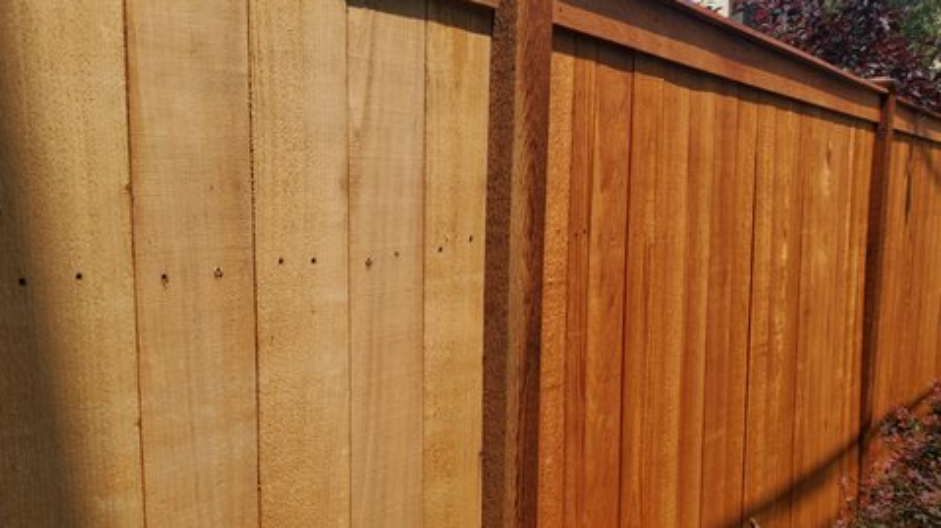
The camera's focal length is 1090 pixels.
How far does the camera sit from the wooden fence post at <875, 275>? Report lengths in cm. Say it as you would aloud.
three hundred ninety centimetres
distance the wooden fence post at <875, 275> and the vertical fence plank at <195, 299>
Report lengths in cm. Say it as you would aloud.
three hundred fifteen centimetres
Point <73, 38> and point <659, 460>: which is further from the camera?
point <659, 460>
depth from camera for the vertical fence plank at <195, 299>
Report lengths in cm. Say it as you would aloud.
one hundred forty-two centimetres
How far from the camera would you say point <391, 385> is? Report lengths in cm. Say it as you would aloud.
one hundred sixty-six centimetres
